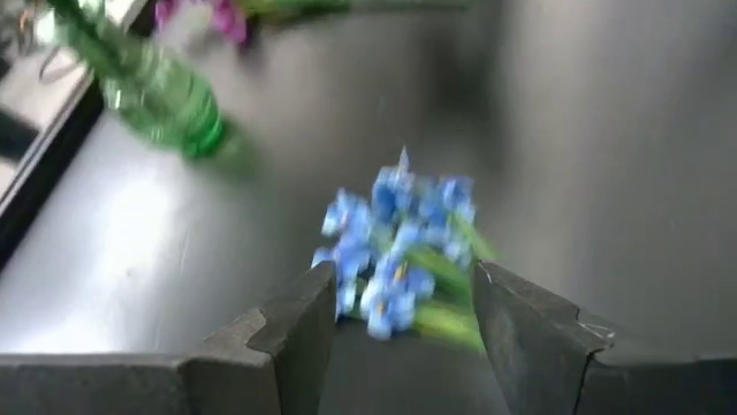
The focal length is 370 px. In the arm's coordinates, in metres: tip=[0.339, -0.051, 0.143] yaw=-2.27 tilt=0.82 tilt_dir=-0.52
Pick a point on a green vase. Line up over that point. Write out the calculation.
Green vase: at (159, 97)
Spot straight below the gripper: (429, 338)
Offset right in the picture ≈ -0.190 m
Offset up in the picture ≈ 0.170 m
Picture right, in the arm's axes = (cos(yaw), sin(yaw)) = (cos(-2.27), sin(-2.27)) = (-0.644, -0.765)
Picture up, in the arm's axes = (-sin(yaw), cos(yaw)) = (0.765, -0.644)
Move = offset right × picture right + offset up × picture up = -0.190 × (-0.644, -0.765) + 0.170 × (0.765, -0.644) = (0.252, 0.036) m
Goal = tip + move = (0.339, -0.051) + (0.252, 0.036) = (0.591, -0.015) m
Distance to move = √(0.252² + 0.036²) = 0.255 m
Lined up to begin with (within 0.02 m)? 0.255 ≥ 0.02, so no
